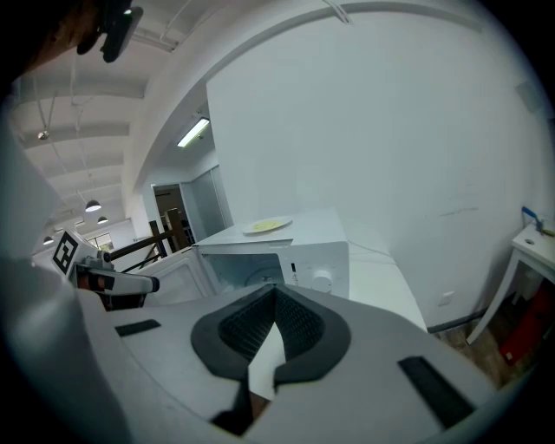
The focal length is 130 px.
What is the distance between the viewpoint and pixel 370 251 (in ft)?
1.709

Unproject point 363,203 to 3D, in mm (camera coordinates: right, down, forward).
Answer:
(378, -76, 500)

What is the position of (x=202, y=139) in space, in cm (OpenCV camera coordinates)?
(-198.9, -222.5, 295.8)

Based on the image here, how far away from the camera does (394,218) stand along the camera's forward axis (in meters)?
0.453

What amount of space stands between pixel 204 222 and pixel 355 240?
4.720 meters

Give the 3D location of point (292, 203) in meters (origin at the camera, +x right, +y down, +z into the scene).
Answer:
(0.084, -0.088, 0.648)

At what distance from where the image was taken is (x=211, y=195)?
3.765m

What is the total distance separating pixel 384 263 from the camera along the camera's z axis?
43.6 centimetres

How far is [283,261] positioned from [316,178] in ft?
1.430

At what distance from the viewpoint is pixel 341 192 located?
0.532m

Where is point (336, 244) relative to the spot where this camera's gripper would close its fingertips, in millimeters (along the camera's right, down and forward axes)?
(102, -15, 87)

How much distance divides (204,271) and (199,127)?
123.96 inches

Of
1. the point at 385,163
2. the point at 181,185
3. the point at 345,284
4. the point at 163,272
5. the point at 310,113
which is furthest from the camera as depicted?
the point at 181,185

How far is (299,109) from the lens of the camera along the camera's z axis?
49.8 cm

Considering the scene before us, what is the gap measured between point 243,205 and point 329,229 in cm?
62.9

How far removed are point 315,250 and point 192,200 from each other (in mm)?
5000

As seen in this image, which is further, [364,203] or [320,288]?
[364,203]

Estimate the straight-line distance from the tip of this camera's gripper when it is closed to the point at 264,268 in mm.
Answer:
477

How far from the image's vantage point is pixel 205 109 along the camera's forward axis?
7.402 feet

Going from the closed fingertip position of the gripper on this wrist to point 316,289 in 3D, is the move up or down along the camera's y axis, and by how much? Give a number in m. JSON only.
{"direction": "down", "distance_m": 0.066}

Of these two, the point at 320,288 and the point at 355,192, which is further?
the point at 355,192

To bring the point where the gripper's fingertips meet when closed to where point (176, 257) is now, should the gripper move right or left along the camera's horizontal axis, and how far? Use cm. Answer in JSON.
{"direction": "left", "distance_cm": 28.9}

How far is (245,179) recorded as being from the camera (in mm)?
731

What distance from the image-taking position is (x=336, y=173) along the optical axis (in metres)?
0.518

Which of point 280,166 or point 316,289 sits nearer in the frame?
point 316,289

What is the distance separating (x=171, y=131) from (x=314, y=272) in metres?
4.136

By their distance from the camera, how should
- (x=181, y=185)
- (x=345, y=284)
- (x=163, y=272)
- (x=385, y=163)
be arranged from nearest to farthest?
1. (x=345, y=284)
2. (x=163, y=272)
3. (x=385, y=163)
4. (x=181, y=185)
